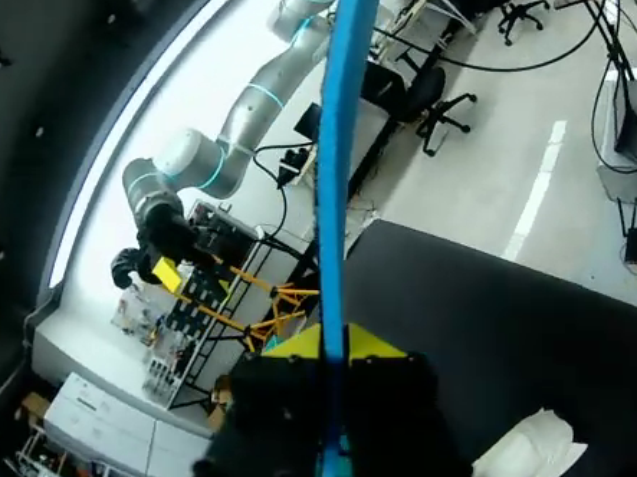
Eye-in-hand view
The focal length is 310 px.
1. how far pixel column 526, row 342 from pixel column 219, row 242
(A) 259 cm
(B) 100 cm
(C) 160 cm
A
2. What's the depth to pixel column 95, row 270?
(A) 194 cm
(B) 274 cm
B
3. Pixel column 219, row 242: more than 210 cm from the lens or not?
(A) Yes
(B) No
A
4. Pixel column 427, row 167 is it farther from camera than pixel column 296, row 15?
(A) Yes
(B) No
A
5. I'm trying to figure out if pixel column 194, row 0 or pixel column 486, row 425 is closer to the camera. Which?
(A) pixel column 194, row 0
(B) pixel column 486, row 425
B
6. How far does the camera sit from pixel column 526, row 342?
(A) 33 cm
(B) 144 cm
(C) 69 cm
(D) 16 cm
A
